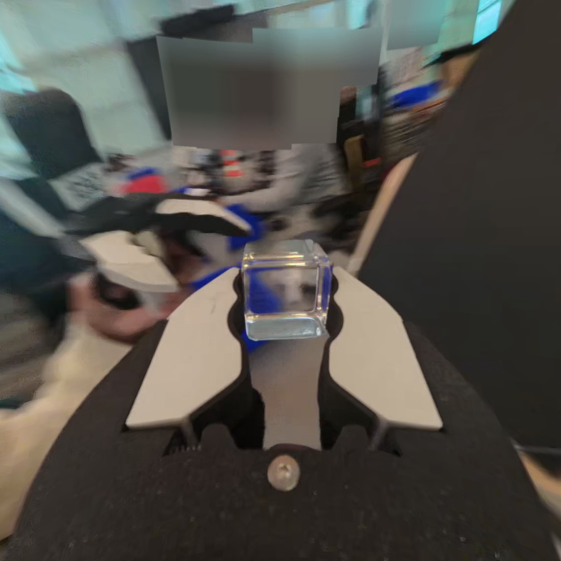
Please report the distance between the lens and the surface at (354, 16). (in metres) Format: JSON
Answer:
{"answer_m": 4.867}
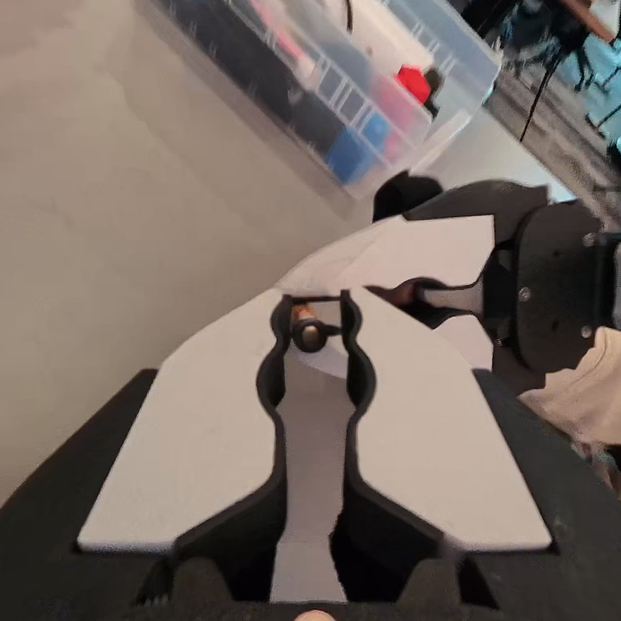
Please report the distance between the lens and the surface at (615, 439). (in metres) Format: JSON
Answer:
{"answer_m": 0.356}
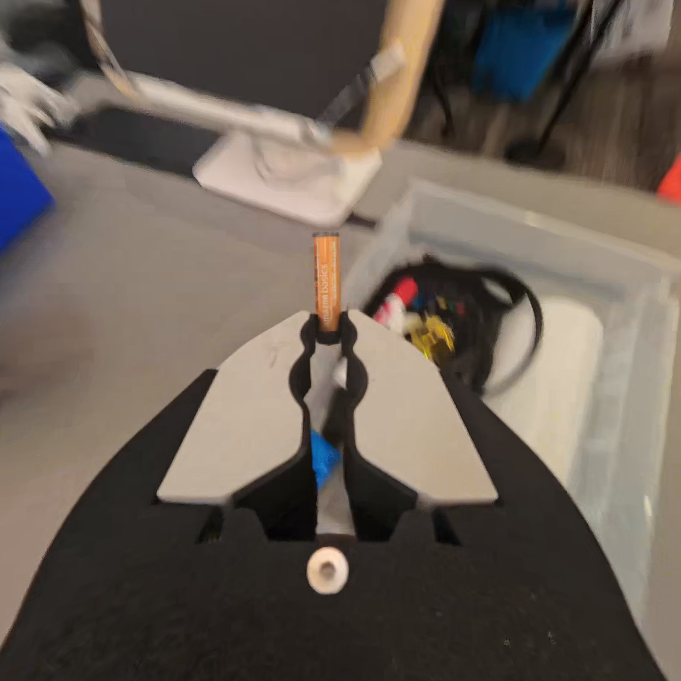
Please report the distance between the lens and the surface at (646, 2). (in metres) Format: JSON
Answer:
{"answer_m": 1.409}
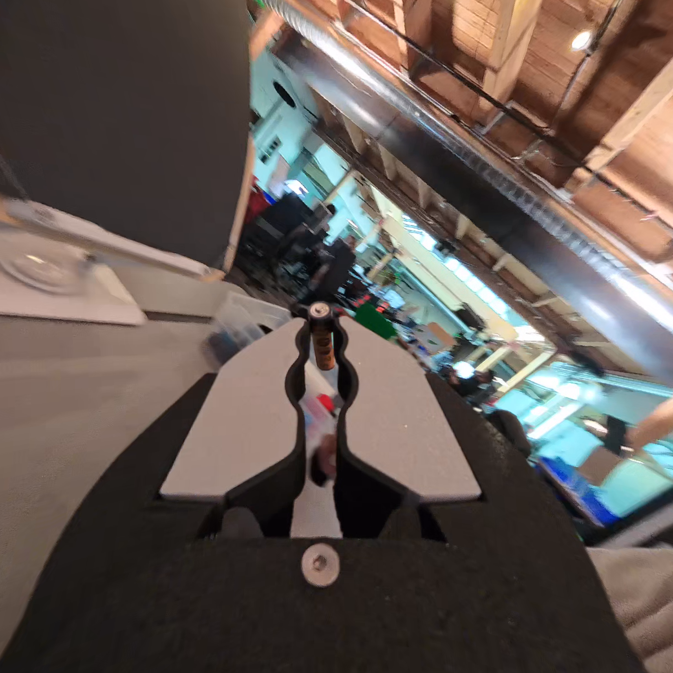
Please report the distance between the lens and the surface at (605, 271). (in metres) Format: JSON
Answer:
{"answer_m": 3.384}
